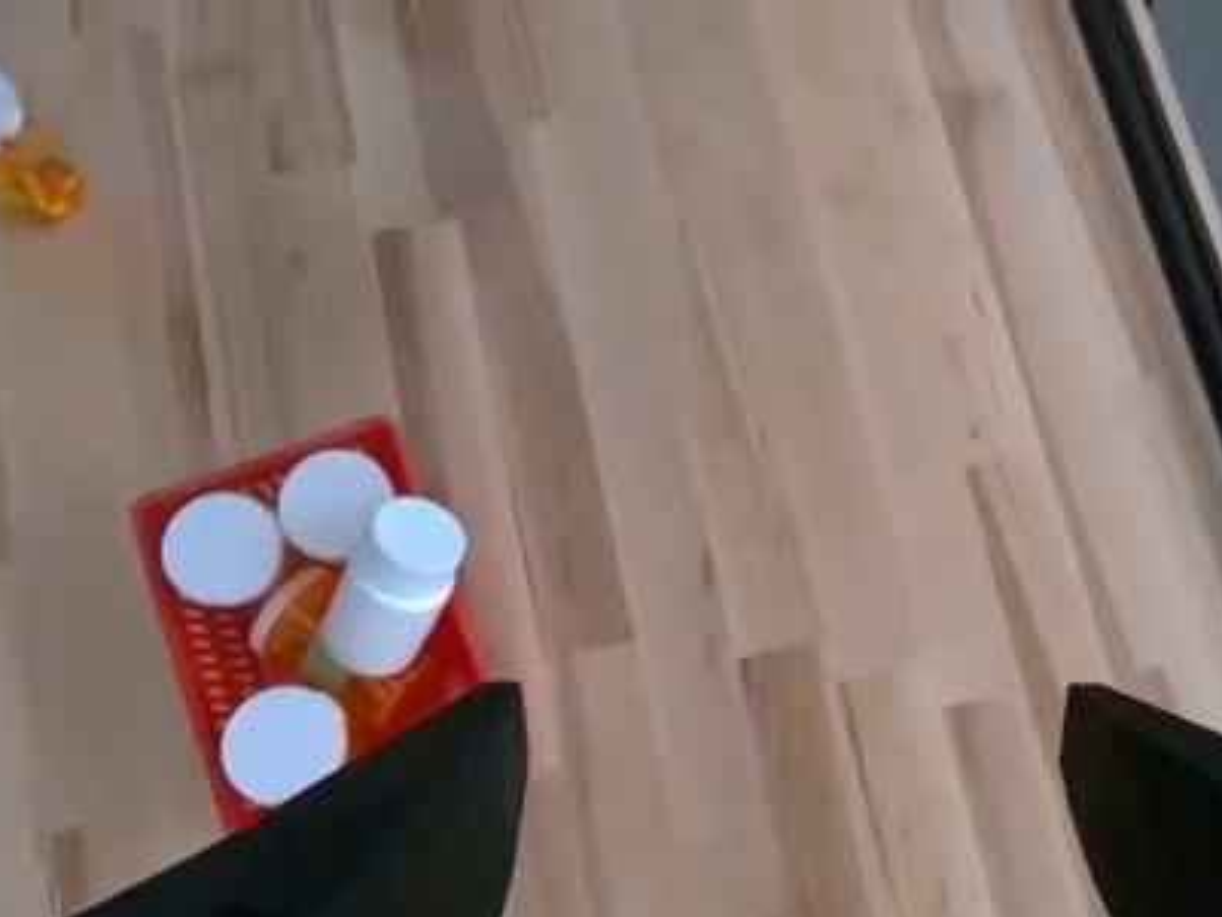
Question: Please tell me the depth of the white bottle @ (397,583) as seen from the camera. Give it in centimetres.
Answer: It's roughly 36.9 centimetres from the lens.

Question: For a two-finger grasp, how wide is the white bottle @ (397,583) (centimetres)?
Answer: Probably around 3.7 centimetres.

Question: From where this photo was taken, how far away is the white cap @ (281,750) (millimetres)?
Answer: Maybe 373 millimetres.

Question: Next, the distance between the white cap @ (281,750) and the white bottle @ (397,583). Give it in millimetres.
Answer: Roughly 78 millimetres.

